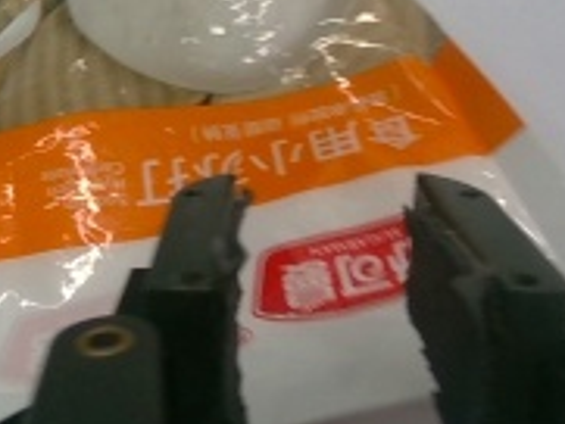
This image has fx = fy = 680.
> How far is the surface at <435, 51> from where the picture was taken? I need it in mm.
179 millimeters
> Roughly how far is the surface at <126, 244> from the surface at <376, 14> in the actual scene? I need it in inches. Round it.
4 inches
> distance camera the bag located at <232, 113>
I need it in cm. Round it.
18 centimeters
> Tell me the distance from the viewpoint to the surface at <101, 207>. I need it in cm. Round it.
16 centimeters
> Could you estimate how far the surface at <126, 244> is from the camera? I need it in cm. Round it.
16 centimeters
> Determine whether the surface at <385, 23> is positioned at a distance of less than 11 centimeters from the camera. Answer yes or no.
No
